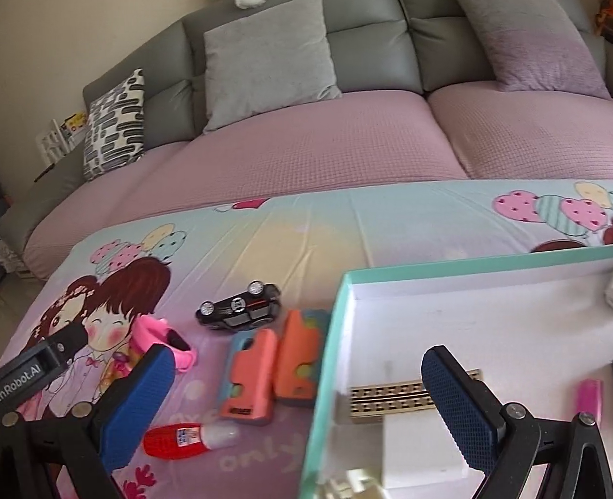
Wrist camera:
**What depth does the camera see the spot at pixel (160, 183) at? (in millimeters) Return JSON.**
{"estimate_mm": 622}

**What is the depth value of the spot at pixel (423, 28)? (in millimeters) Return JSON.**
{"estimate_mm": 670}

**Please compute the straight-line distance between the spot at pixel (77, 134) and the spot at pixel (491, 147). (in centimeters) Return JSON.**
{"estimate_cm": 207.1}

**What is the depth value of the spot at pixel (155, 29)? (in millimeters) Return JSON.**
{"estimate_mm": 982}

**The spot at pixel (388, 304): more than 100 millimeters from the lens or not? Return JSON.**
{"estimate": true}

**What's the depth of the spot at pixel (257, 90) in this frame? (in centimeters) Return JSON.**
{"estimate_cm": 72.4}

